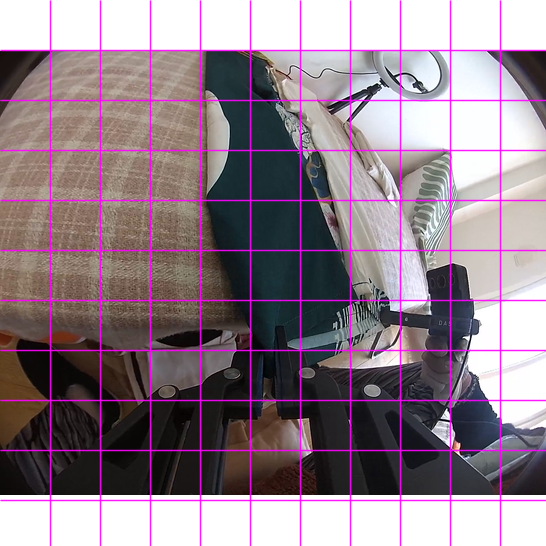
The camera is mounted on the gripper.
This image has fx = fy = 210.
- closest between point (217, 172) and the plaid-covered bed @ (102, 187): plaid-covered bed @ (102, 187)
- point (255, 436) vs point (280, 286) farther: point (255, 436)
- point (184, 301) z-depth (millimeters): 103
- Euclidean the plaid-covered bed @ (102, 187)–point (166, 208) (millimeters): 44
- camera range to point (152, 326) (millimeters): 92
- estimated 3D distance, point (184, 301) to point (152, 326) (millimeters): 21
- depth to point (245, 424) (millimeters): 305
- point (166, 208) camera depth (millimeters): 106
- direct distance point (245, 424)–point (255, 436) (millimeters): 30
